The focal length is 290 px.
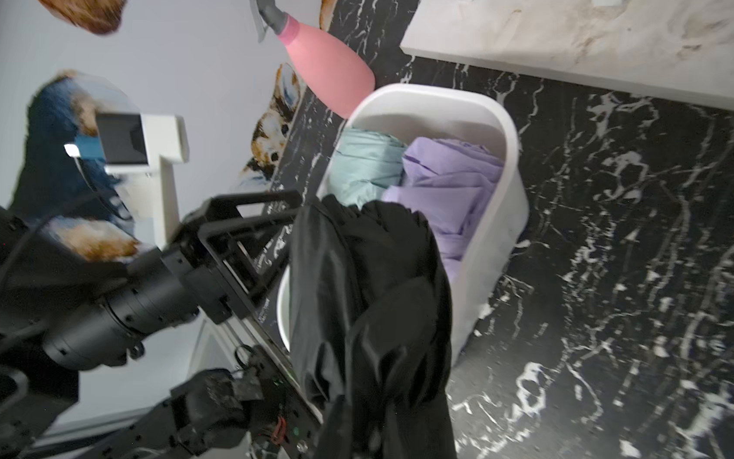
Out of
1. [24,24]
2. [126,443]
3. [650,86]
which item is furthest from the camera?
[24,24]

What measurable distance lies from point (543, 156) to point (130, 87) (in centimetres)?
59.7

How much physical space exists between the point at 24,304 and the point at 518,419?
15.03 inches

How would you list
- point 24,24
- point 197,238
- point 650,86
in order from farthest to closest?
1. point 24,24
2. point 650,86
3. point 197,238

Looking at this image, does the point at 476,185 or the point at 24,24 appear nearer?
the point at 476,185

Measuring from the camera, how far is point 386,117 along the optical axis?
0.276 meters

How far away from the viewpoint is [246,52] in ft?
1.867

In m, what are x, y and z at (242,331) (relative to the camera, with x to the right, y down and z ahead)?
(-0.245, 0.188, 0.571)

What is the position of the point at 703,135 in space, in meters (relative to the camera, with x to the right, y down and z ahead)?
(0.259, -0.067, 0.224)

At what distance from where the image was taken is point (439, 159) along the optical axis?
21.0cm

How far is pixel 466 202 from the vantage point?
195 millimetres

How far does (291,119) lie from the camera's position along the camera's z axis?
2.169ft

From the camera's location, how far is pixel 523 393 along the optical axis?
0.261 m

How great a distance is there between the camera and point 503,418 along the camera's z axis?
0.874ft

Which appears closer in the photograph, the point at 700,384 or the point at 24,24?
the point at 700,384

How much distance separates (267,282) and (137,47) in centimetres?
48.4

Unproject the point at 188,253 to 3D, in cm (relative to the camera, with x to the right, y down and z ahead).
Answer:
(-12.4, 1.6, 20.4)

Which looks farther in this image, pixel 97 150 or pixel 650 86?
pixel 650 86

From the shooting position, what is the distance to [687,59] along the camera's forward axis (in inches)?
9.00

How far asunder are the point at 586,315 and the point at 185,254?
32.0cm

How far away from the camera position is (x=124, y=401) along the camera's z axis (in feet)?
2.044

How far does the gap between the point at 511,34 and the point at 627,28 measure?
10.2 centimetres

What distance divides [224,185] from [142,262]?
16.67 inches
